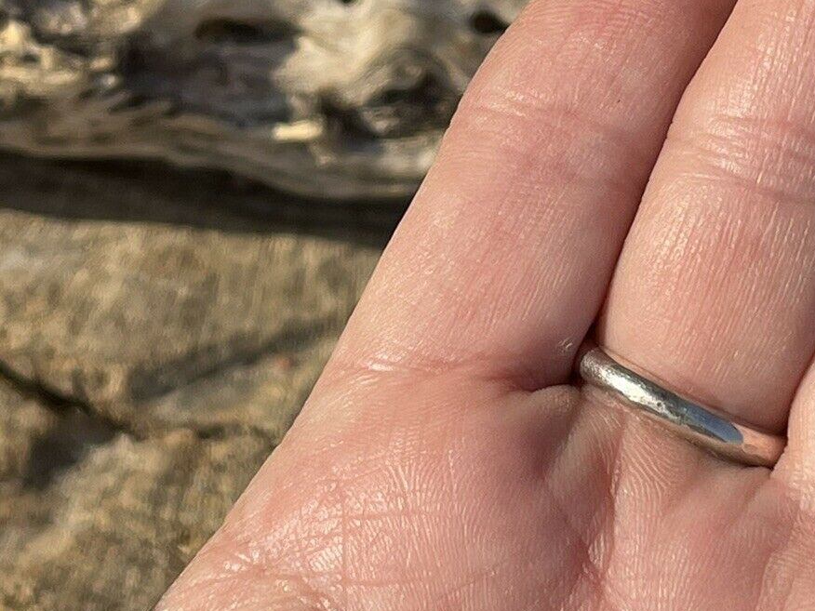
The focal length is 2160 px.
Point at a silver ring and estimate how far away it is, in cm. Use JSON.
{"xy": [679, 411], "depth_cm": 19.4}
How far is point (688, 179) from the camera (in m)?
0.196
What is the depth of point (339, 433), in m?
0.190
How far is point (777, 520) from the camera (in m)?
0.190
